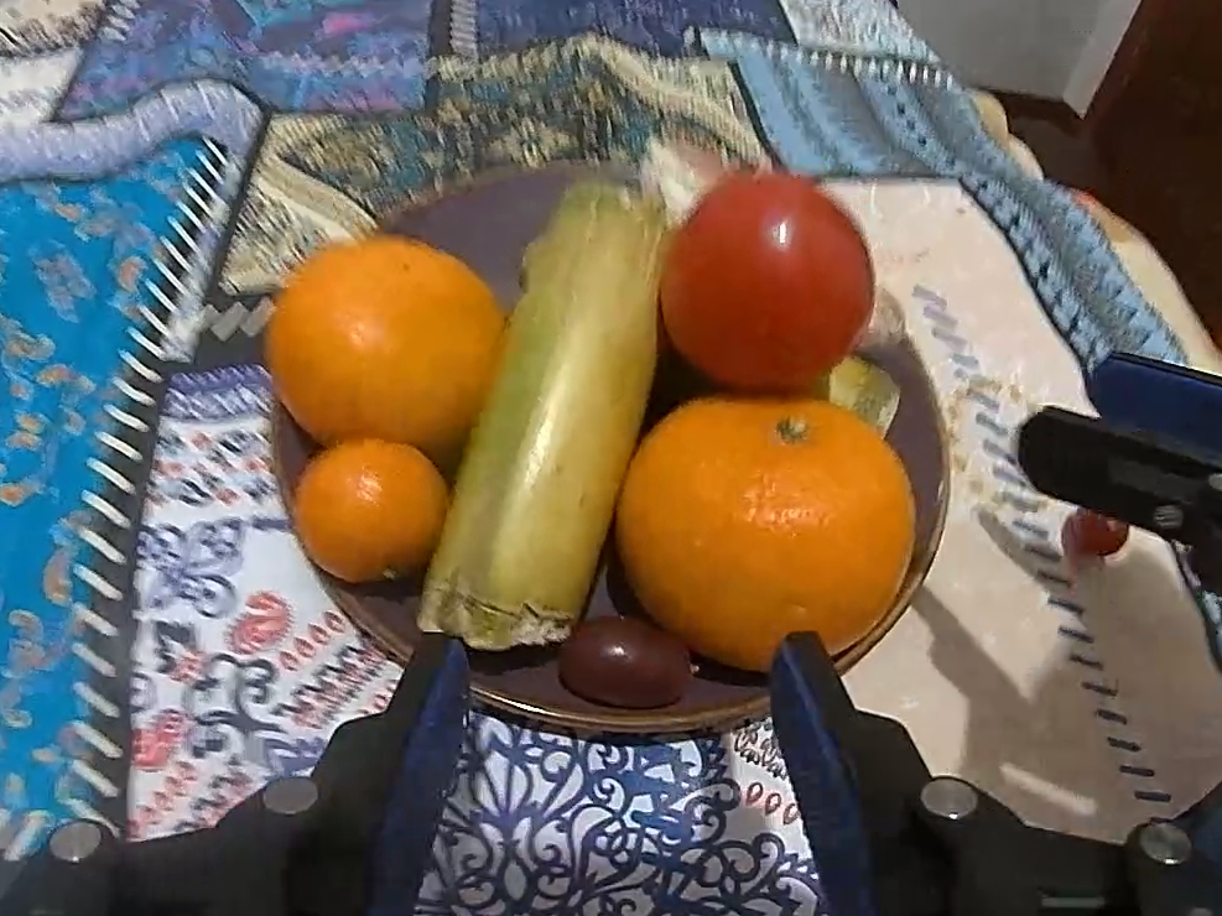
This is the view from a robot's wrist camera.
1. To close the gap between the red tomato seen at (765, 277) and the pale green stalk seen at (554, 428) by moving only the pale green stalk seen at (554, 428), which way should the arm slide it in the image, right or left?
Right
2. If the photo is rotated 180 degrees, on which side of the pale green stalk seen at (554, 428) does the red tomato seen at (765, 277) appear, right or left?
Left
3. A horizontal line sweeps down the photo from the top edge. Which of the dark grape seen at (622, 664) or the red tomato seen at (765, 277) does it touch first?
The red tomato
